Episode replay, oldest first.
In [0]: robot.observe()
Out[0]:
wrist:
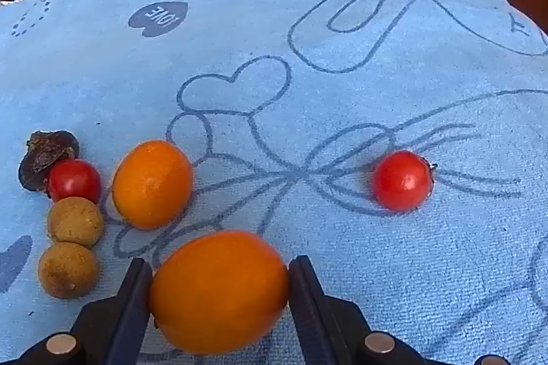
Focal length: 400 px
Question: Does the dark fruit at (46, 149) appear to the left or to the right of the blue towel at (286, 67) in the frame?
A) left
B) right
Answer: A

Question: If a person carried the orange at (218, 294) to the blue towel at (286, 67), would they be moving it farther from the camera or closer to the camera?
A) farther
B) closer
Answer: A

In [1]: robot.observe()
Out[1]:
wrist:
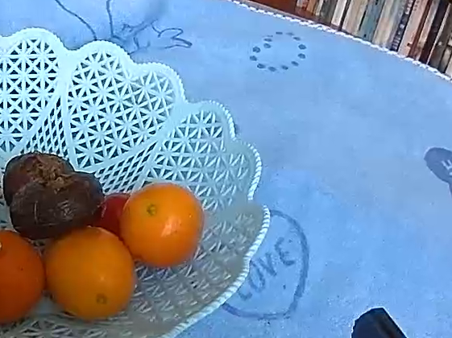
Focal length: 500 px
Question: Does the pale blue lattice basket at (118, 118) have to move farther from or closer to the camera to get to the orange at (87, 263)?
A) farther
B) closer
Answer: B

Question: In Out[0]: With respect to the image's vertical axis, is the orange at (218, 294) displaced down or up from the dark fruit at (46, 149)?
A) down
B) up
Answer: A

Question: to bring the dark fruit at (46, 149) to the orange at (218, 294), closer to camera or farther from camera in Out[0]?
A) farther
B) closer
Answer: B

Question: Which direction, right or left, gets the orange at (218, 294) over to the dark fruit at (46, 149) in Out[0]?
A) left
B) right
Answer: A

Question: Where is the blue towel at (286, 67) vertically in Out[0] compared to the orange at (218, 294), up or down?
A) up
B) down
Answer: A

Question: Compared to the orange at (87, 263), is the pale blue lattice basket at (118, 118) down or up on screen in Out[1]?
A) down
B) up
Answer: B

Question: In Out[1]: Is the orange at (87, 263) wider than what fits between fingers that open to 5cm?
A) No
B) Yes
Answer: A

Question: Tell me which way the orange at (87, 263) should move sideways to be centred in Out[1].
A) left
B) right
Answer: B

